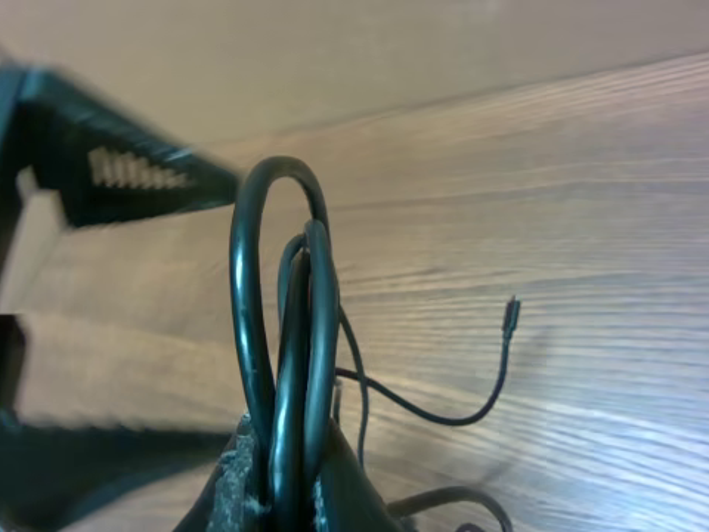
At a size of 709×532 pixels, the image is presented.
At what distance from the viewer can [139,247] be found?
2.590ft

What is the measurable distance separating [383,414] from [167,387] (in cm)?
29.5

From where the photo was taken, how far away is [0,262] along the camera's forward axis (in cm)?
14.5

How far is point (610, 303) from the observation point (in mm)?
413

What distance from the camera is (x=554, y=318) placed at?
42.5 centimetres

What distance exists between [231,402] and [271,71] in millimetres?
459

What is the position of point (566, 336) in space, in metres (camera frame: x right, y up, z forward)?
(0.173, -0.058, 0.413)

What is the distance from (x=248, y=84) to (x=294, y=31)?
0.14 metres

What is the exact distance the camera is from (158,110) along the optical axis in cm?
82.6

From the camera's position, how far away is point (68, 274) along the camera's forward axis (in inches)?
33.53

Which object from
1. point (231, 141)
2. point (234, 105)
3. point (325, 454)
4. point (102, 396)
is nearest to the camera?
point (325, 454)

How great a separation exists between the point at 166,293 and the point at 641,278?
1.902ft

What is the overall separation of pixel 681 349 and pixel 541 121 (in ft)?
0.92

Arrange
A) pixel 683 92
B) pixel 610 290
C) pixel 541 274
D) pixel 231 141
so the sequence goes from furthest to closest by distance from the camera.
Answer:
pixel 231 141
pixel 683 92
pixel 541 274
pixel 610 290

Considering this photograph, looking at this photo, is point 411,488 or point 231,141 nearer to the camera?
point 411,488

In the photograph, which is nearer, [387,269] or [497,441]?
[497,441]

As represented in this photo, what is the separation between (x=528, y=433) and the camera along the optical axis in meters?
0.39

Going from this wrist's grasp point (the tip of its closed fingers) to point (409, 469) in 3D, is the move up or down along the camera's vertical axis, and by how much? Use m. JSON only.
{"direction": "down", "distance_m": 0.136}

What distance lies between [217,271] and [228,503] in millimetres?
625

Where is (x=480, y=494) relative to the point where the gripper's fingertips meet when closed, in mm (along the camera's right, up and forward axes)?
(105, -140, 282)

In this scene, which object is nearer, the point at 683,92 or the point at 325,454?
the point at 325,454

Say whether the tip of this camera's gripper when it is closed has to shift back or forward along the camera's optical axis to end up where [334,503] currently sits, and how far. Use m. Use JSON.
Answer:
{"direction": "back", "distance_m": 0.032}

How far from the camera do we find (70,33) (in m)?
0.72

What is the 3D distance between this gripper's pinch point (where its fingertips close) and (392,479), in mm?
349

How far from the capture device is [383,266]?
21.11 inches

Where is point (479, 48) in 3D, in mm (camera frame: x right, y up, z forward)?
(141, 249, 562)

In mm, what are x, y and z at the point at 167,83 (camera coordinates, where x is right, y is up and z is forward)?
(-307, 300, 757)
